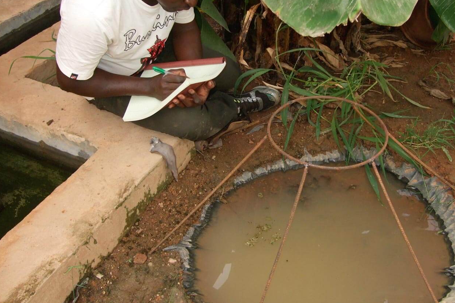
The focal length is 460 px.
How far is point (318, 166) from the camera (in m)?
1.500
